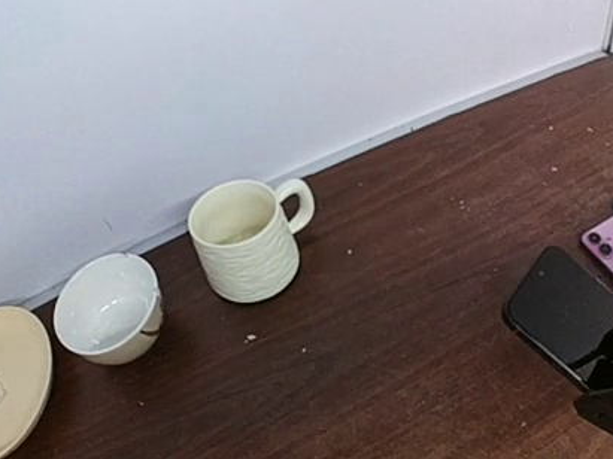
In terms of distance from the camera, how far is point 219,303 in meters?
0.52

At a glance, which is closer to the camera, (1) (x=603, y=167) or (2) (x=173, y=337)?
(2) (x=173, y=337)

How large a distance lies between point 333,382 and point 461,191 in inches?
10.83

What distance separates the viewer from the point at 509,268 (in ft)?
1.58

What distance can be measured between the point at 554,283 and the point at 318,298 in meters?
0.25

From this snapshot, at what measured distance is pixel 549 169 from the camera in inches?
22.42

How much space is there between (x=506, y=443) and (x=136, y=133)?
0.48m

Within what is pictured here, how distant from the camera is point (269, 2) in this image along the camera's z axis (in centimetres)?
49.4

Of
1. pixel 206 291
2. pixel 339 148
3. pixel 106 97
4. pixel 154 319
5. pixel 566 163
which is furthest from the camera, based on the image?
pixel 339 148

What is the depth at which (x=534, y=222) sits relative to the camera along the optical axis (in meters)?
0.52

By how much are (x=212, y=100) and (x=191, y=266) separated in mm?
186

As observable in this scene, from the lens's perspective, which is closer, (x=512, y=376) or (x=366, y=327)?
(x=512, y=376)

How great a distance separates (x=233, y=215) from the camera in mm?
512

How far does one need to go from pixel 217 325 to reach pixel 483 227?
30.3cm

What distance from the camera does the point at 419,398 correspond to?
0.41 metres

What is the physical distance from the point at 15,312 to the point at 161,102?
0.966 ft

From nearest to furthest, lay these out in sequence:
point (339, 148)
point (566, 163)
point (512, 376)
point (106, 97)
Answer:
point (512, 376), point (106, 97), point (566, 163), point (339, 148)

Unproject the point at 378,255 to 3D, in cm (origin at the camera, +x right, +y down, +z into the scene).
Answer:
(7.5, 2.7, 52.4)

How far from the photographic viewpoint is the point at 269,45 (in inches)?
20.74

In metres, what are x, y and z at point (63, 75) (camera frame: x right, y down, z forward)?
(-0.242, -0.154, 0.446)

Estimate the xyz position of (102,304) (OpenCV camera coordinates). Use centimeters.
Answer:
(-21.2, 7.6, 48.8)

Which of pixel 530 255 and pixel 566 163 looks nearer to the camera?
pixel 530 255

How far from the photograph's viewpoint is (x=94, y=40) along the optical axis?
0.44m
